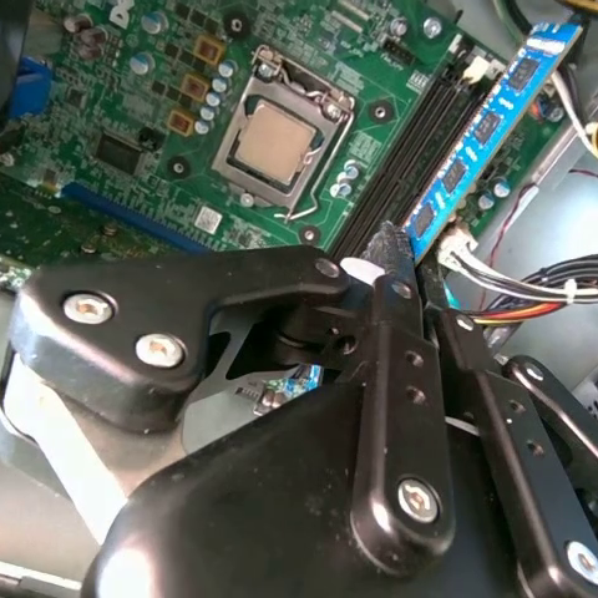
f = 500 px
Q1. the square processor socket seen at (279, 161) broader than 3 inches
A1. no

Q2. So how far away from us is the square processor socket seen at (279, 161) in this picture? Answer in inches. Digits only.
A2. 9.6

